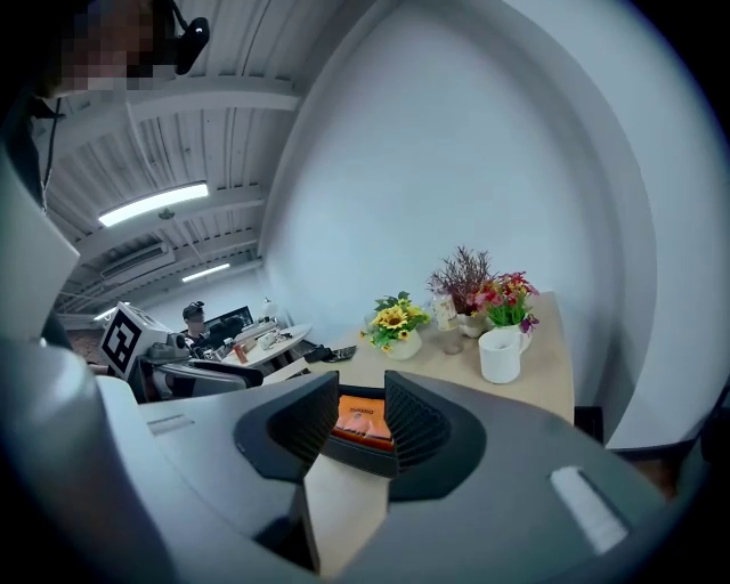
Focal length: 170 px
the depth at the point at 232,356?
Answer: Looks like 1299 mm.
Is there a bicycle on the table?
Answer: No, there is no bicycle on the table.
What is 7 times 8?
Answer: It is 56.
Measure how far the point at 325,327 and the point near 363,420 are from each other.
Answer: That's roughly 2209 mm.
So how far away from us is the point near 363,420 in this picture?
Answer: It's 258 mm away.
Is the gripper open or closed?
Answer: The gripper is partly open, with a gap between its jaws.
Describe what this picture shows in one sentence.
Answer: A wide-angle view past a robot gripper's dark jaws shows a desk with colourful potted flowers and a white mug, with a person and other equipment in the room behind.
